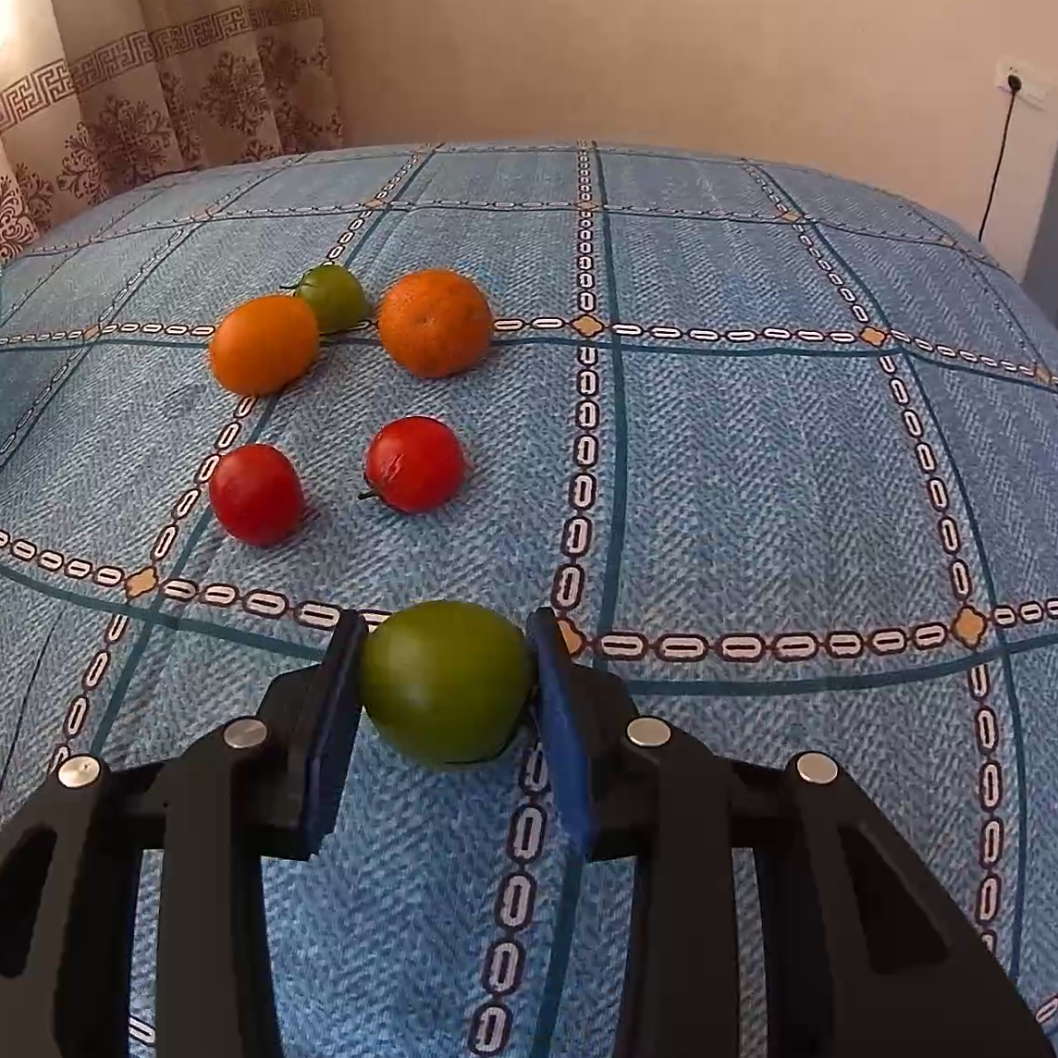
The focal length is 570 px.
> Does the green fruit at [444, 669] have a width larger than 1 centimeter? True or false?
True.
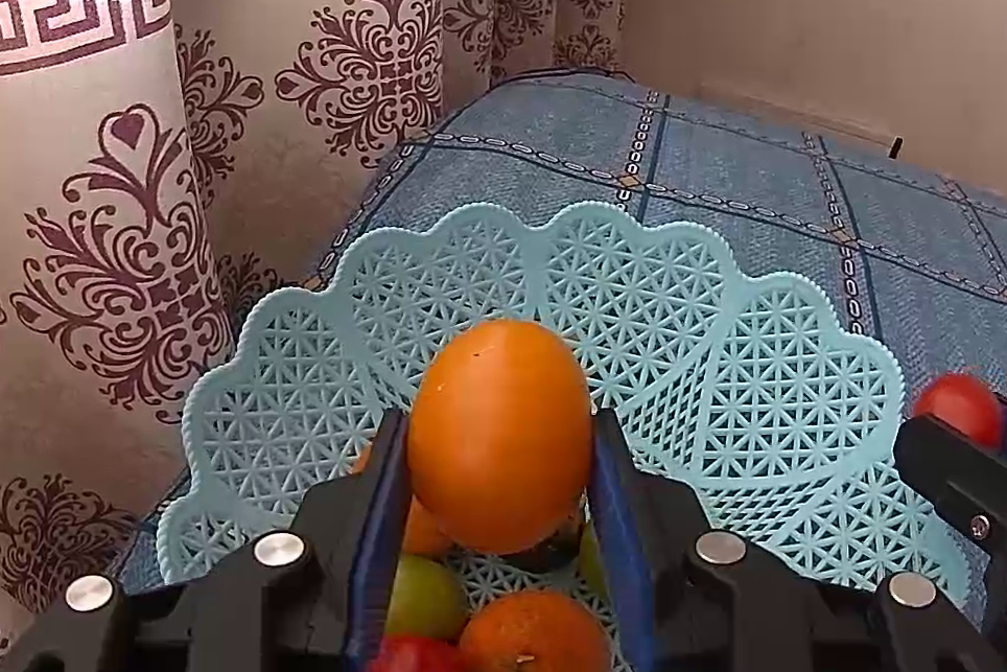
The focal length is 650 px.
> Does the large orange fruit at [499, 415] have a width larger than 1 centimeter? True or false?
True.
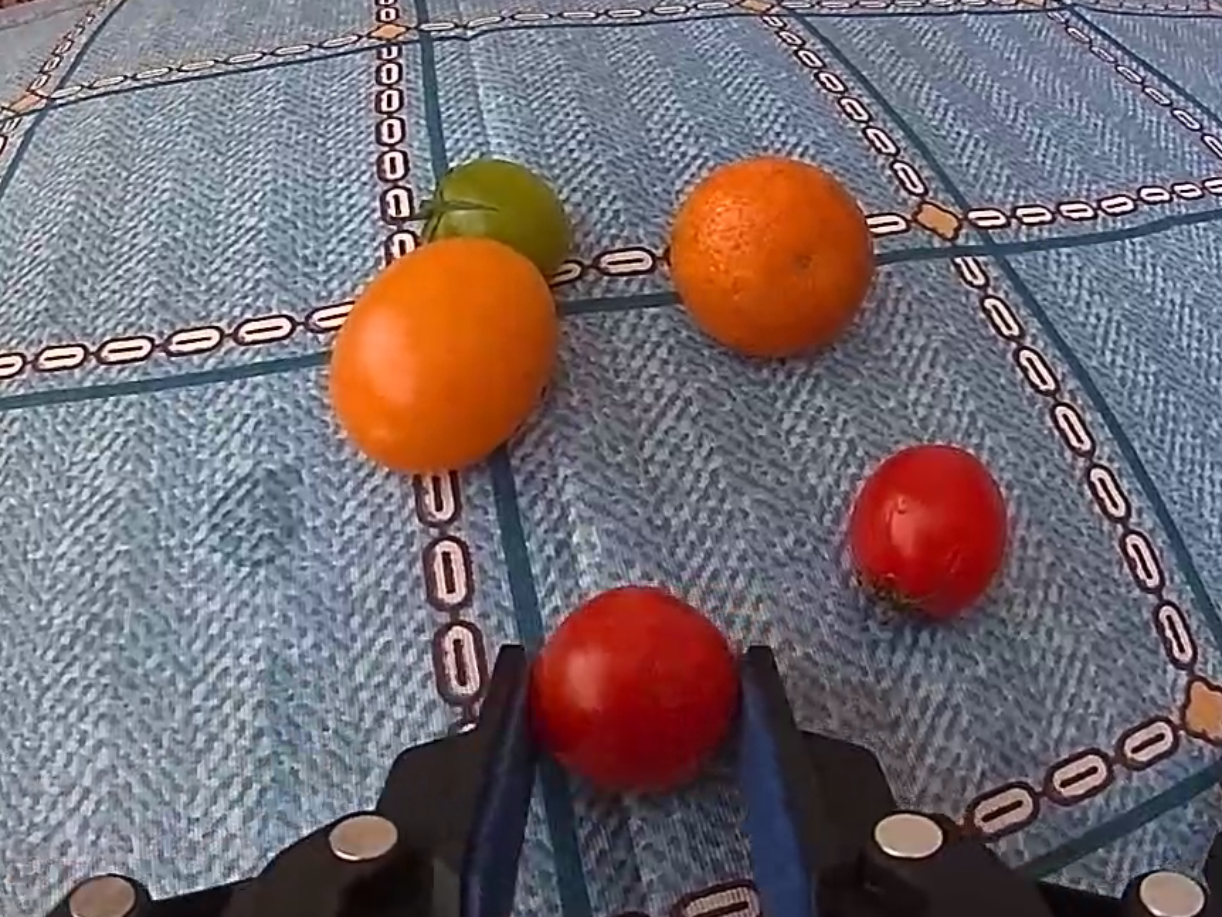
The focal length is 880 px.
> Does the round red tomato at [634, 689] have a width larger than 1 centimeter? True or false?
True.
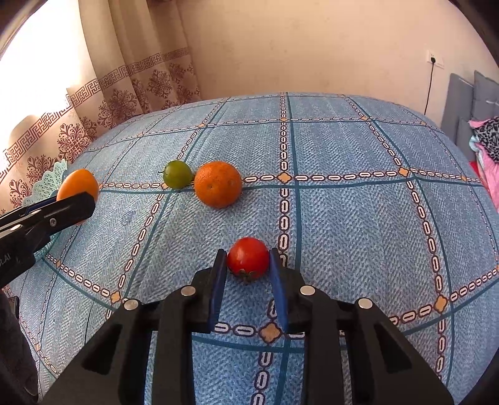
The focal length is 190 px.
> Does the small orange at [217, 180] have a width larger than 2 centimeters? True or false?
True.
